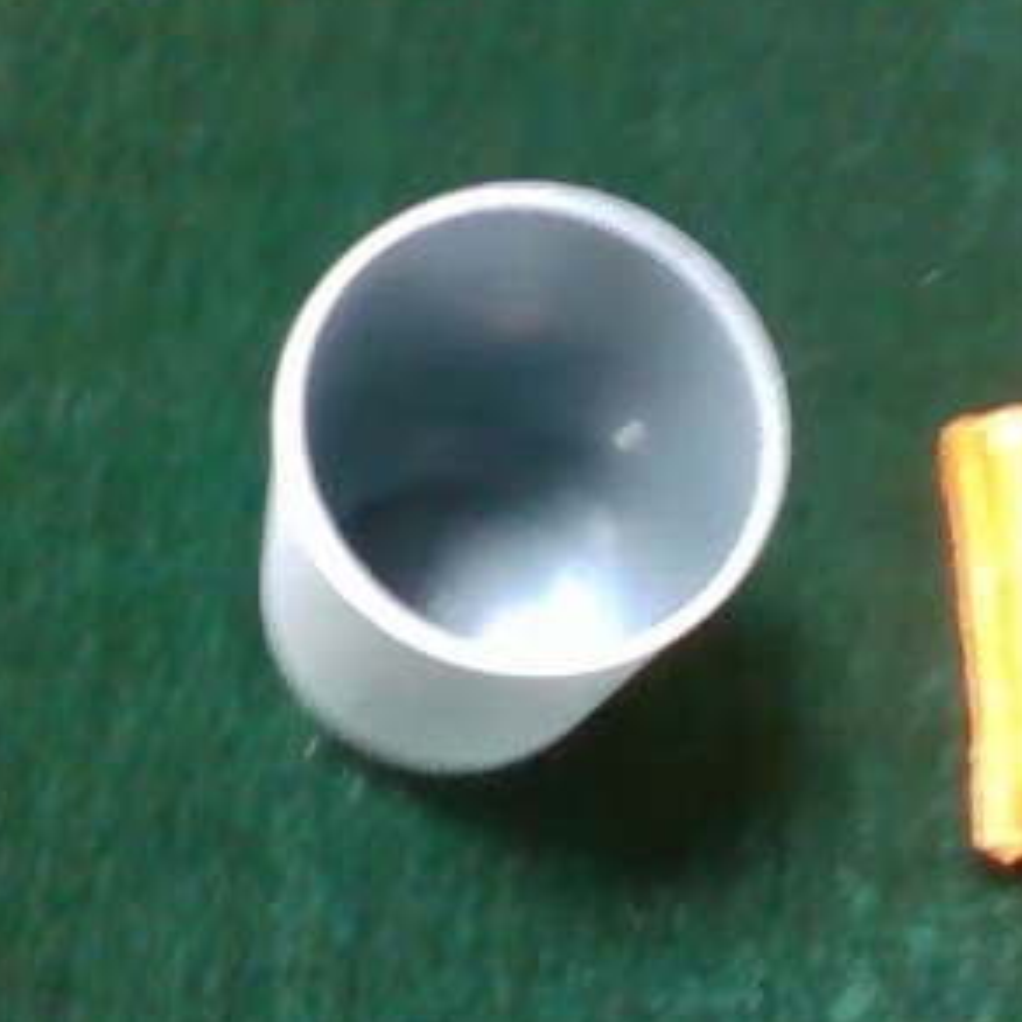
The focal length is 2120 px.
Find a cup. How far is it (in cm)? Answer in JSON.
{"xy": [530, 411], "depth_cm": 36.9}
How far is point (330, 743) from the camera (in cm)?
38.4
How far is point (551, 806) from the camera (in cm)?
39.0
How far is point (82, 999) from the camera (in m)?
0.364
